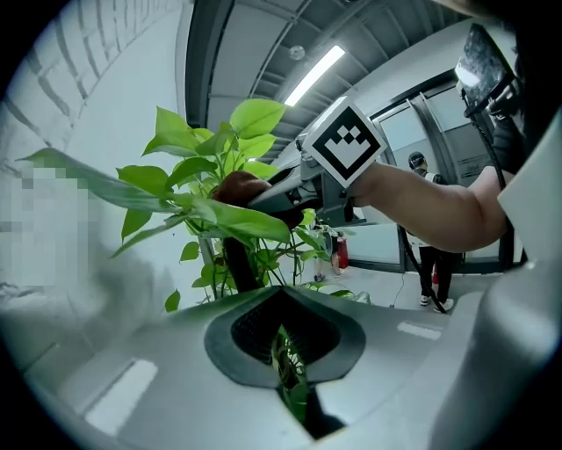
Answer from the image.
the spot at x=348, y=129 distance from lens - 9.8 cm.
the spot at x=349, y=176 distance from lens - 12.3 cm.
the spot at x=387, y=187 distance from lens - 14.1 cm.
the spot at x=281, y=149 distance from lens - 373.6 cm.
the spot at x=296, y=187 distance from lens - 15.3 cm.
the spot at x=383, y=280 distance from lens - 176.1 cm.
distance from the spot at x=281, y=149 to the spot at x=348, y=129 - 421.0 cm.
distance from camera to the spot at x=212, y=165 - 21.8 cm.
